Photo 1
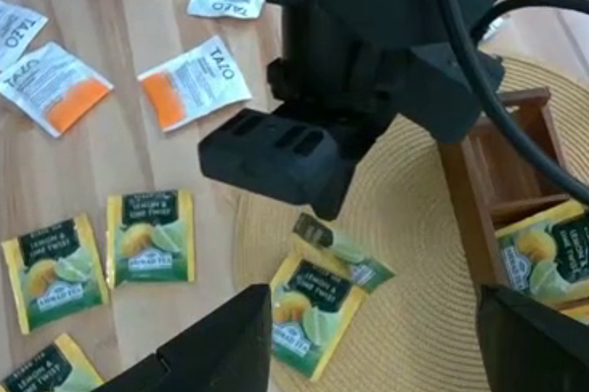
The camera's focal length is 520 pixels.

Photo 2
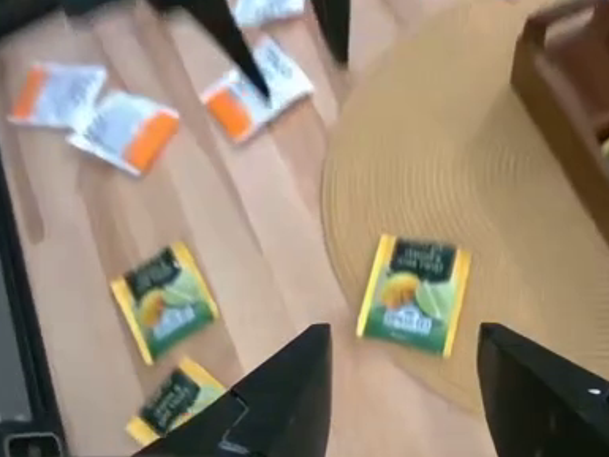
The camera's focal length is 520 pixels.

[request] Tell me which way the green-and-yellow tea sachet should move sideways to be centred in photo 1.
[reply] Right.
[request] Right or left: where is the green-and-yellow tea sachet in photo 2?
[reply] Right.
